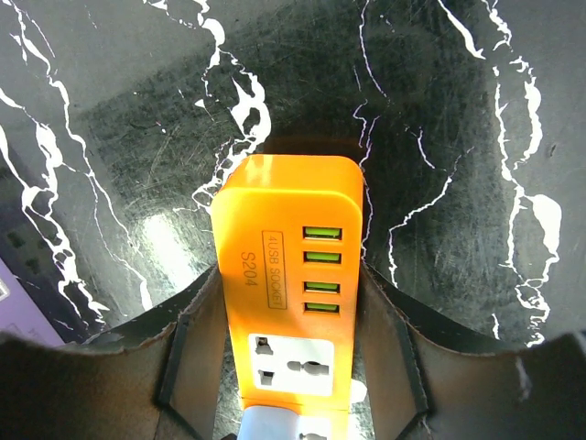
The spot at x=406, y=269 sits 161 mm from the camera.
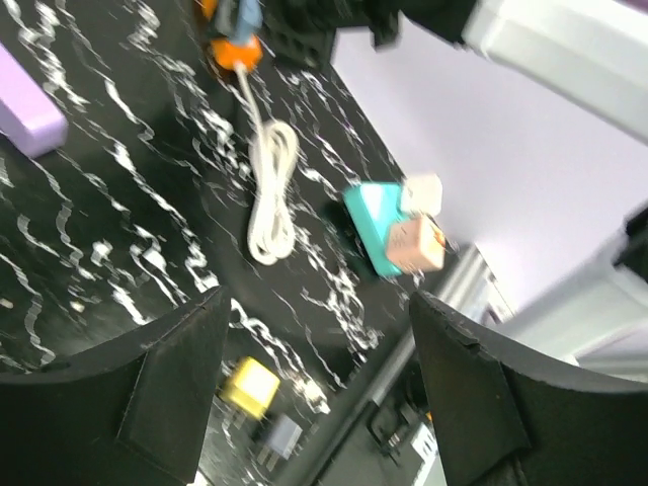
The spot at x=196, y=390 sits 109 mm from the camera.
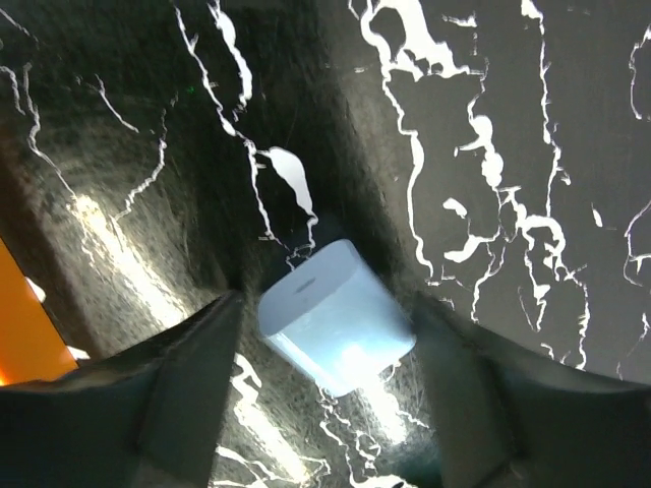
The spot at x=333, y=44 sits 119 mm from the camera.
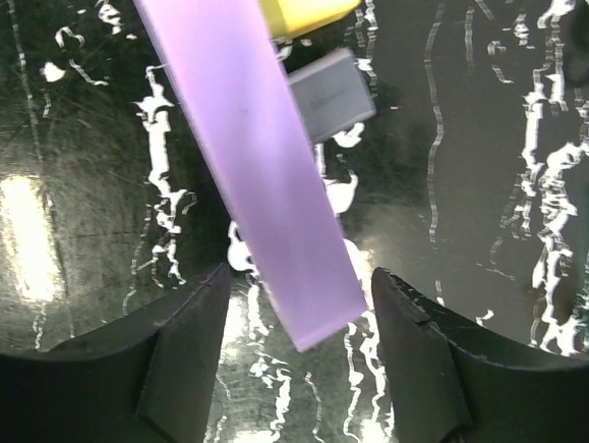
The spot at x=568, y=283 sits 238 mm from the camera.
